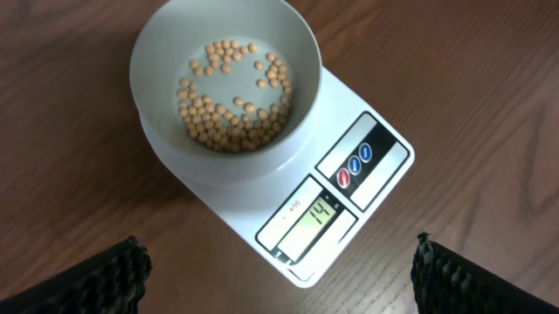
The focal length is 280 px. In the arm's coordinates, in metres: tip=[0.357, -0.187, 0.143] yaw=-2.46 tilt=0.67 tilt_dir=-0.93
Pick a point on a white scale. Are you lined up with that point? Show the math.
White scale: pixel (298, 212)
Spot straight below the gripper: (273, 235)
Error right in the image ≈ 0.019 m
Error up in the image ≈ 0.018 m
Image right, in the arm's axes = (cos(yaw), sin(yaw)) = (cos(-2.46), sin(-2.46)) = (-0.777, -0.630)
Image up, in the arm's axes = (-sin(yaw), cos(yaw)) = (0.630, -0.777)
Move = error right · image right + error up · image up = 0.019 · (-0.777, -0.630) + 0.018 · (0.630, -0.777) = (-0.003, -0.026) m
Target = tip + move = (0.357, -0.187) + (-0.003, -0.026) = (0.354, -0.213) m
Distance to move = √((-0.003)² + (-0.026)²) = 0.026 m
Lined up (within 0.02 m)? 0.026 ≥ 0.02, so no
